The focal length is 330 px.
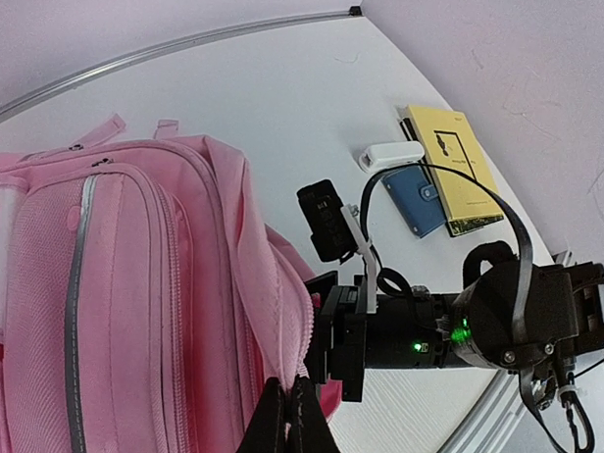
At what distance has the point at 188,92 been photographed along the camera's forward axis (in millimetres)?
434

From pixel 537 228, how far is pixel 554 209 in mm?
57

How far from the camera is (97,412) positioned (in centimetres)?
14.3

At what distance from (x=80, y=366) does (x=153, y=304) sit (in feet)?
0.203

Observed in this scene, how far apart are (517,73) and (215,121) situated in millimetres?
556

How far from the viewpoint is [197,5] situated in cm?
44.3

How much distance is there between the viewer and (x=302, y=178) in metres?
0.439

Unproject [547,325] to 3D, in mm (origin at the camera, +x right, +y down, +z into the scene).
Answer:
(122, 49, 130)

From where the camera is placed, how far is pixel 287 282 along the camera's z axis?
112mm

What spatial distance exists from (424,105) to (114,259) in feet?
1.982

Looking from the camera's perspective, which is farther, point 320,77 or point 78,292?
point 320,77

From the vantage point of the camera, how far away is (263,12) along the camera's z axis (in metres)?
0.545

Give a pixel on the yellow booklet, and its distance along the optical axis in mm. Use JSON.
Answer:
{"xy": [477, 199], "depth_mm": 504}

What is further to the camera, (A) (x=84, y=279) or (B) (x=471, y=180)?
(B) (x=471, y=180)

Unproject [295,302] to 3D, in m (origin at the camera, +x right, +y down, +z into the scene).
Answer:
(-0.002, 0.025, 0.109)

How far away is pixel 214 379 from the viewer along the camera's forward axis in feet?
0.497

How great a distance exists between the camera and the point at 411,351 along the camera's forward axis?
0.203m

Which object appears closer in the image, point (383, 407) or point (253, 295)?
point (253, 295)

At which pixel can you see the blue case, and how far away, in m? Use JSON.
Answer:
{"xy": [425, 198], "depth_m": 0.475}
